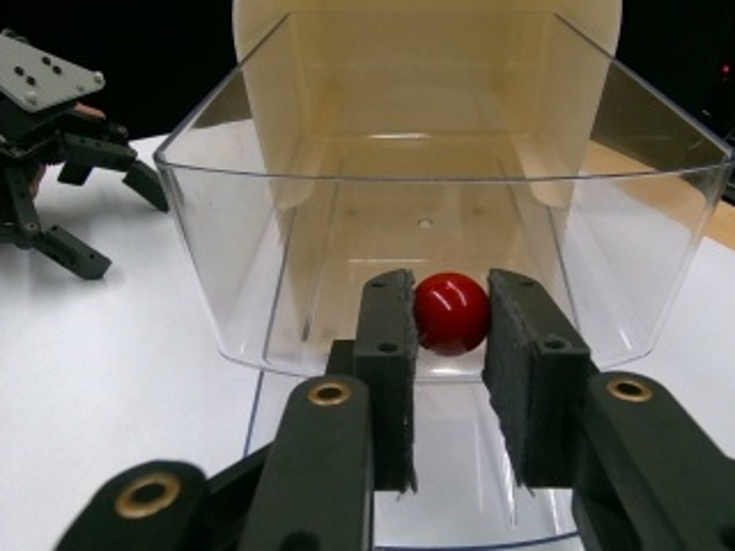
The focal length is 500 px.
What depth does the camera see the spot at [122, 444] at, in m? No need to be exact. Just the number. 0.25
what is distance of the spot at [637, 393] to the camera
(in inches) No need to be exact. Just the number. 3
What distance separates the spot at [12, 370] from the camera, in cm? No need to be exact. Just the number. 29
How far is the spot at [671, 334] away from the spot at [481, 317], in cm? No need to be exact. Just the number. 25
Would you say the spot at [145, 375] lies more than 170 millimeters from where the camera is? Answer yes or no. Yes.
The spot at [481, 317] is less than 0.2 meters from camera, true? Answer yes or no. Yes.
